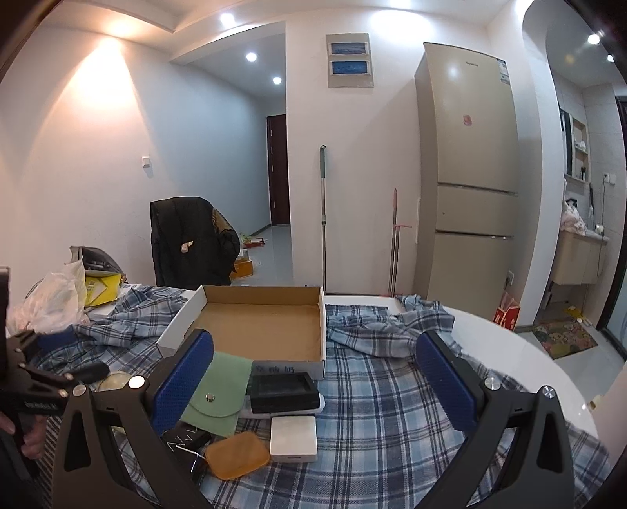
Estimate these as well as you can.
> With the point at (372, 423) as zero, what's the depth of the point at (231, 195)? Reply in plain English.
9.7 ft behind.
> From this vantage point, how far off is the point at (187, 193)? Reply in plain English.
Close to 7.4 ft.
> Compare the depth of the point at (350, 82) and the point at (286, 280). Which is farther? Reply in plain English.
The point at (286, 280) is the farther one.
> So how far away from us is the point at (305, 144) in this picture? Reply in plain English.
Maybe 5.2 ft.
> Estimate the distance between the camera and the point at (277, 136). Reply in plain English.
It's about 13.2 ft away.
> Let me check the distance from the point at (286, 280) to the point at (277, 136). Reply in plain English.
roughly 10.1 ft
